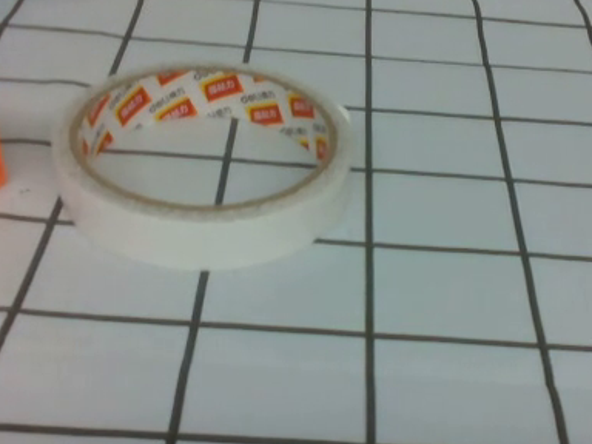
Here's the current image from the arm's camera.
Compare the point at (25,409) with the point at (137,11): which one is closer to the camera?
the point at (25,409)
Compare the point at (535,329) with the point at (330,60): which one is closer to the camera?
the point at (535,329)
Compare the point at (571,205) with the point at (285,315): which one is closer to the camera?
the point at (285,315)
i need the depth for the point at (221,141)
about 328mm
How far is the point at (25,409) located from the point at (535,329)?
about 141mm
What is the distance between the point at (571,205) and the point at (137,11), measured point to point?
about 203mm
Please give distance of the point at (221,141) from the point at (285,315).
about 87mm
